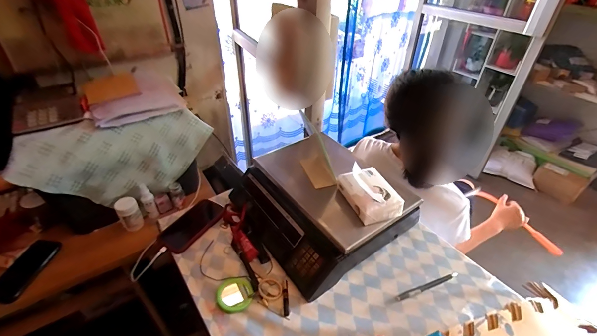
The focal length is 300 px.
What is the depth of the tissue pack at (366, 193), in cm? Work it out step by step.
Edges: (354, 162), (399, 216)
Actual size ≈ 14.7 cm
Size in pixels = √((399 - 354)² + (216 - 162)²) = 70 px
Depth = focal length × actual size / size in pixels = 300 × 14.7 / 70 = 63.0 cm
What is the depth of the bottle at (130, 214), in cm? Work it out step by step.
Edges: (121, 197), (137, 230)
Actual size ≈ 10.3 cm
Size in pixels = √((137 - 121)² + (230 - 197)²) = 37 px
Depth = focal length × actual size / size in pixels = 300 × 10.3 / 37 = 83.5 cm
